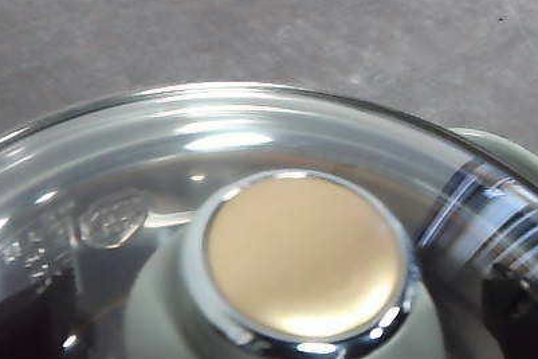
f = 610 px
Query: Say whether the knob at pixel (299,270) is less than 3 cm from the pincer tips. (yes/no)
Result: yes
